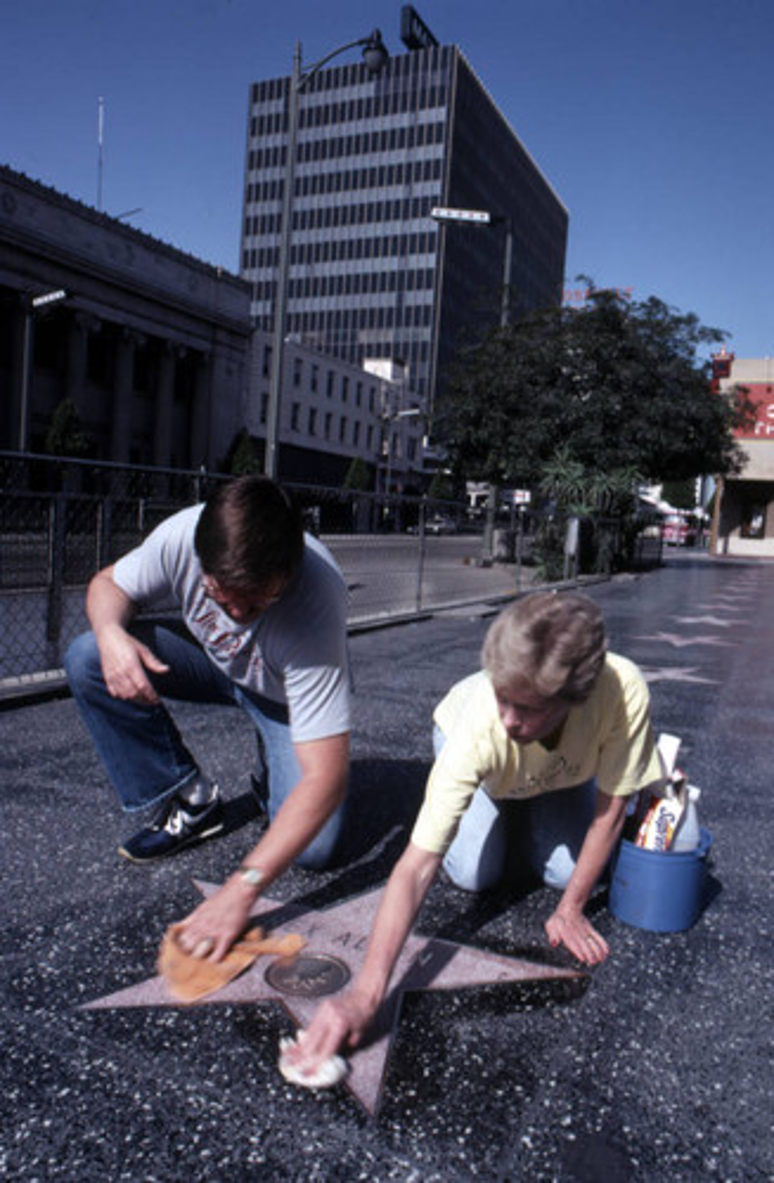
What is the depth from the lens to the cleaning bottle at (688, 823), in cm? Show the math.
Edge pixels: (698, 787), (682, 853)
Real size across the view ~ 20.5 cm
Size in pixels = sqrt((698 - 682)**2 + (853 - 787)**2) = 68 px
Focal length ~ 840 px
Distance from the camera = focal length * real size / size in pixels = 840 * 20.5 / 68 = 253.2 cm
